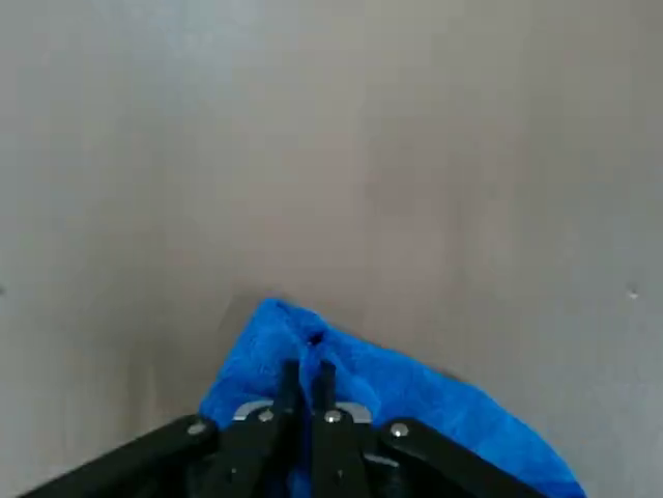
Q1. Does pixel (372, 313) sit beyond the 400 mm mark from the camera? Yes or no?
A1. no

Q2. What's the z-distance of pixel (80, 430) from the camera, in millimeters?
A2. about 165 mm

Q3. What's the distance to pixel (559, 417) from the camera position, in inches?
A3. about 6.4 in

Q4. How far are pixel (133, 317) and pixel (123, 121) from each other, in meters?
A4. about 0.085 m

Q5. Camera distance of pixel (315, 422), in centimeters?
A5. about 10.8 cm

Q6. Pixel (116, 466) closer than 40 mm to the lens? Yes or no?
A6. no

